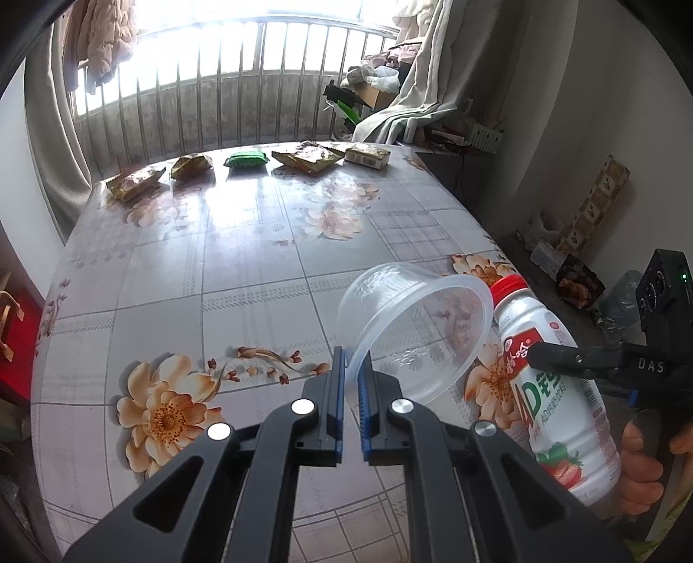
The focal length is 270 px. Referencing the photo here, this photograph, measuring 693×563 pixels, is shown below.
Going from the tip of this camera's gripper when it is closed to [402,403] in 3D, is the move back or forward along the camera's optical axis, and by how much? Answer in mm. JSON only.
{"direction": "back", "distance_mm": 51}

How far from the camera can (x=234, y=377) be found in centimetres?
17.4

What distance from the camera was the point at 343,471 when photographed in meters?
0.14

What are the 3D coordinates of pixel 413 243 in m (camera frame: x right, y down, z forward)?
(0.080, -0.057, 0.308)

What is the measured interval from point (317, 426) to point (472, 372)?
0.18 meters

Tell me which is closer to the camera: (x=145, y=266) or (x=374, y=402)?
(x=374, y=402)

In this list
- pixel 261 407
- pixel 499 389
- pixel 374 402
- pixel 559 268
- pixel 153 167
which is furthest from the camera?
pixel 559 268

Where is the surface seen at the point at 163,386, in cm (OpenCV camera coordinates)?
(-13.7, 7.2, 15.5)

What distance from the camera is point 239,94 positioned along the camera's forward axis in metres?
1.40

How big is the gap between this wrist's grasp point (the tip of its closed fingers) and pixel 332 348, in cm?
7.4

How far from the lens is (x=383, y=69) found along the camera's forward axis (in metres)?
1.03

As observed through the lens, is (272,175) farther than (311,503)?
Yes

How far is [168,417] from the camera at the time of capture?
0.463 ft

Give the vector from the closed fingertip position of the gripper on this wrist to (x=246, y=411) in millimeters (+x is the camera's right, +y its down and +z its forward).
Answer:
(-68, 47, 28)

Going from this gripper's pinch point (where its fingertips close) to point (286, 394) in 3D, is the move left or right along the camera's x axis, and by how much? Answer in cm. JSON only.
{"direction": "left", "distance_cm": 4.2}

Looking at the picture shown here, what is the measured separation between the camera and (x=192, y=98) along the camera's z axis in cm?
126.0

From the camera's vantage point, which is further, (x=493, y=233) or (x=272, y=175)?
(x=493, y=233)

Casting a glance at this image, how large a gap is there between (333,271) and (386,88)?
1311mm

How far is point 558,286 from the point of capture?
104.0 cm

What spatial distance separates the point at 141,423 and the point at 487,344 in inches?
11.84

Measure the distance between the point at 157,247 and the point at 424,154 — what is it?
0.86 metres

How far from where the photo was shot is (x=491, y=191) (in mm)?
1162

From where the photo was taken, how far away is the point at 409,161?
0.50 meters

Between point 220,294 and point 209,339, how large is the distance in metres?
0.05

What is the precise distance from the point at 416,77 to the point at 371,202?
3.162ft

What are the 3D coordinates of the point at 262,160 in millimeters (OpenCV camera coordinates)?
(-138, -215, 384)

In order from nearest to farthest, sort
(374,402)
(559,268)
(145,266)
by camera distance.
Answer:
(374,402) < (145,266) < (559,268)
